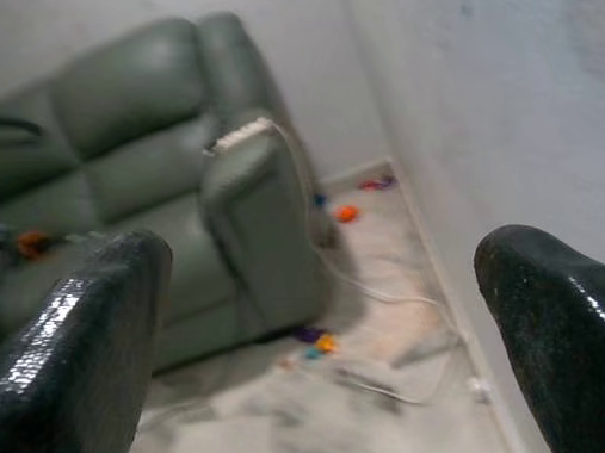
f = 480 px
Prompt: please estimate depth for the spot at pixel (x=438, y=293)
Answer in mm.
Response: 1260 millimetres

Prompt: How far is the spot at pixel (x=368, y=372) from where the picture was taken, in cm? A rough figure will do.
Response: 114 centimetres

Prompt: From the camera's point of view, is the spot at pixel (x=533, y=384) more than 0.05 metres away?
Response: yes

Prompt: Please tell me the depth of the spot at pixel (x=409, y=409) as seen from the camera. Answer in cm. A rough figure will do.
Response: 102 centimetres

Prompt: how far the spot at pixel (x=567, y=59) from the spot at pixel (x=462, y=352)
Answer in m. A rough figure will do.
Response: 0.98 metres

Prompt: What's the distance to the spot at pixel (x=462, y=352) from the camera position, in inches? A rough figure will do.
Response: 43 inches

